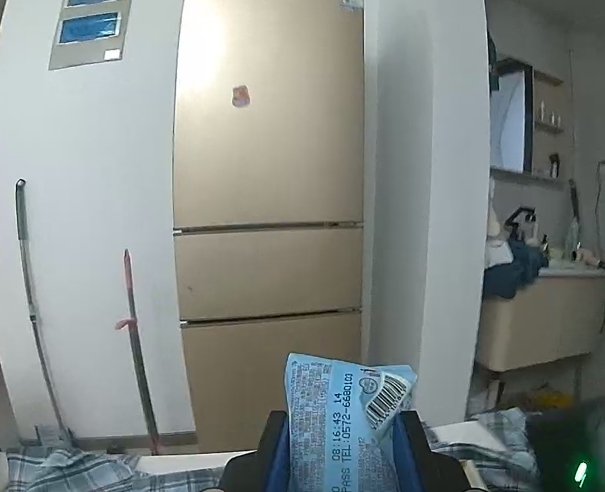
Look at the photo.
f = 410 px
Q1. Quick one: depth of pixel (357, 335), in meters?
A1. 1.17 m

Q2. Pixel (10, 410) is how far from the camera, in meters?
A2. 1.71 m

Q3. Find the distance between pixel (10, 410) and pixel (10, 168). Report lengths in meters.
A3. 1.35 m

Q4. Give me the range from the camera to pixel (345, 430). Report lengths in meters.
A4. 0.10 m

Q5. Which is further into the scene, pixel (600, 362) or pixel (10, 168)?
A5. Pixel (600, 362)

